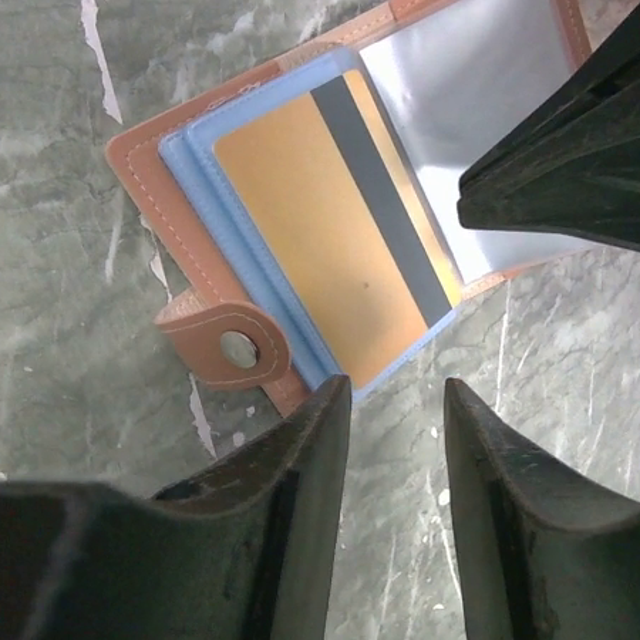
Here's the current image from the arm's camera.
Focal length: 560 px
the gold credit card end-to-end length: 8.5 centimeters.
estimated depth of the gold credit card: 16.4 centimeters.
